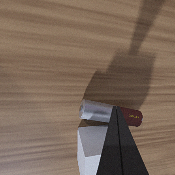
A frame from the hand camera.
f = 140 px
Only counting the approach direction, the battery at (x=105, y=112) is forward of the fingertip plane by 0.5 cm.
